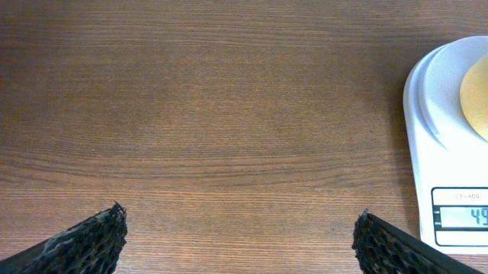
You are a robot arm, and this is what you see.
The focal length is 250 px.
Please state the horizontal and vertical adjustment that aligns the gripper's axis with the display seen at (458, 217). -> Move 0.207 metres to the right and 0.101 metres down.
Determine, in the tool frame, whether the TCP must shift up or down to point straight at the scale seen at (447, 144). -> In the gripper's frame, the vertical direction toward the scale seen at (447, 144) is down.
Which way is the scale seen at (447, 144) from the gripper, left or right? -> Hmm, right.
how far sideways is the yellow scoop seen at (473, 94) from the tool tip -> Around 0.205 metres to the right.
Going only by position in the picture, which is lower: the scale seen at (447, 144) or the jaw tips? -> In the picture, the jaw tips appear lower than the scale seen at (447, 144).
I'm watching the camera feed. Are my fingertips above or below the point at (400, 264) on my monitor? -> In the image, the fingertips are above the point at (400, 264).
